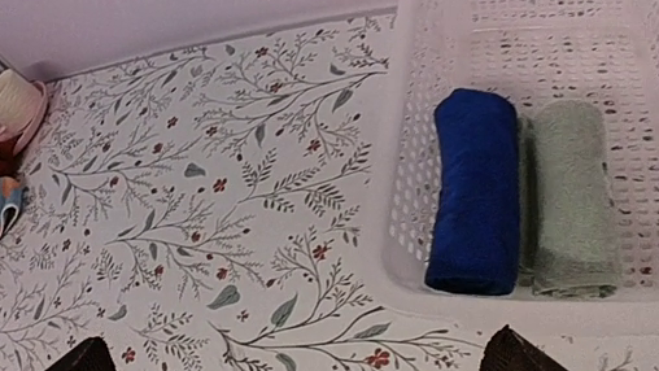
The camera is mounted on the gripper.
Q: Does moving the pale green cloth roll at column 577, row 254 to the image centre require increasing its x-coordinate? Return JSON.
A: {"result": "no"}
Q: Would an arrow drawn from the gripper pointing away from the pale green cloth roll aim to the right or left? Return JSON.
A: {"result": "left"}
